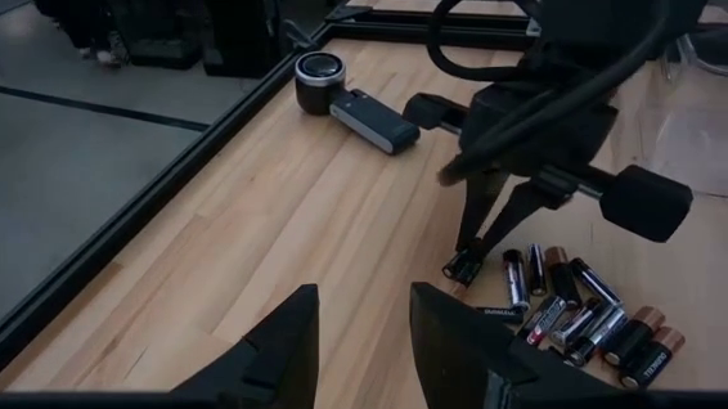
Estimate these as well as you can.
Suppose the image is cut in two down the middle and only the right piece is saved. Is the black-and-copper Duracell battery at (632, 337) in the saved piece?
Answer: yes
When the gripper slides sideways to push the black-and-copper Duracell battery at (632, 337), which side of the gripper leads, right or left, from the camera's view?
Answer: right
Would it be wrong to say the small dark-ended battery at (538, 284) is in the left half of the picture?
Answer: yes
